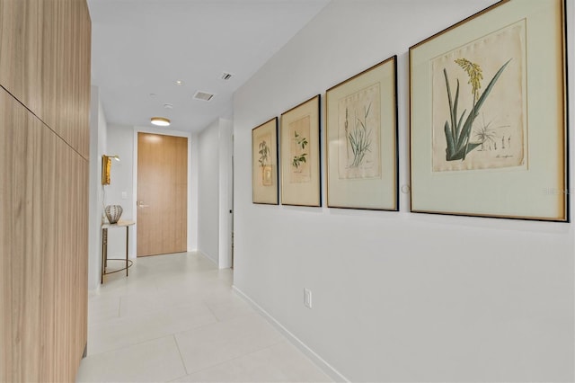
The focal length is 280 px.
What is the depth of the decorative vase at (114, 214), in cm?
403.1
